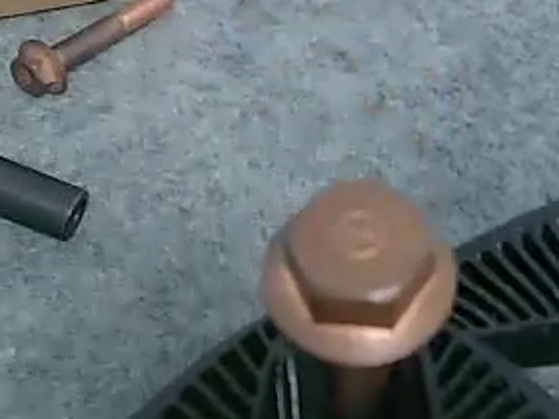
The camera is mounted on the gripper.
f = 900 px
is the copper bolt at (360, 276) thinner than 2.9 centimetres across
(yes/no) yes
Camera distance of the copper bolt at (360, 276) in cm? 9.4 centimetres
